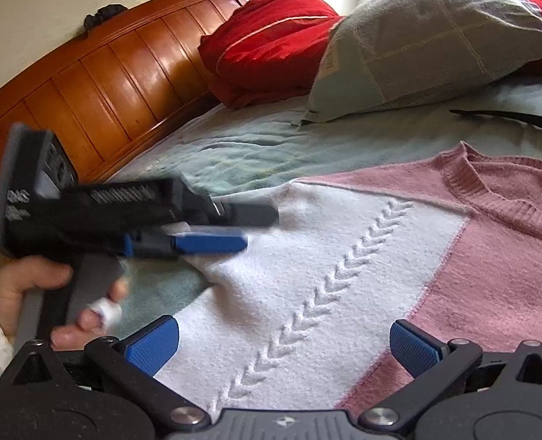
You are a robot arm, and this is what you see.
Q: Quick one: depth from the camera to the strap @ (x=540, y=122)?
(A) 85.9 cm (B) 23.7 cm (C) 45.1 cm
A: B
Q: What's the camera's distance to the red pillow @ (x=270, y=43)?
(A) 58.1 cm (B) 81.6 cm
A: B
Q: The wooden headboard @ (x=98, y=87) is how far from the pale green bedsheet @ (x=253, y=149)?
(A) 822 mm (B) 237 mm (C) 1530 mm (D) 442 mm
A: A
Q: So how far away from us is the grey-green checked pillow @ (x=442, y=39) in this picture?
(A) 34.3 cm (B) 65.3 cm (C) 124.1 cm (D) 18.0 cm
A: A
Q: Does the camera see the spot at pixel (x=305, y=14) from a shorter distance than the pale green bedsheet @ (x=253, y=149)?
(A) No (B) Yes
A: A
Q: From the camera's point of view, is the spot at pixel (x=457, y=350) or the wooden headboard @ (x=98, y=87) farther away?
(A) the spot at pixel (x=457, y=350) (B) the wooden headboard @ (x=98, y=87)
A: B
